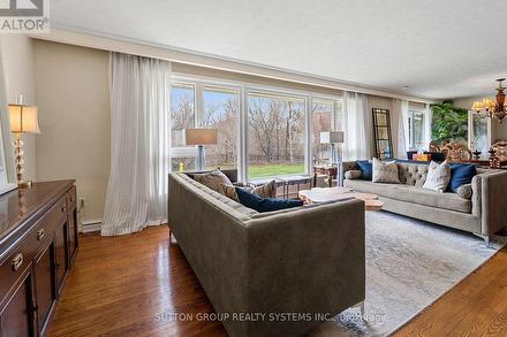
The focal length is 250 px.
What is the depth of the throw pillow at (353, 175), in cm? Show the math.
Endpoints: (344, 174), (361, 174)
True size: about 31.7 cm
Apparent size = 361 - 344 = 17 px
Depth = focal length * true size / apparent size = 250 * 31.7 / 17 = 466.2 cm
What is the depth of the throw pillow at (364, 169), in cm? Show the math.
Endpoints: (364, 159), (364, 180)
True size: about 36.7 cm
Apparent size = 180 - 159 = 21 px
Depth = focal length * true size / apparent size = 250 * 36.7 / 21 = 436.9 cm
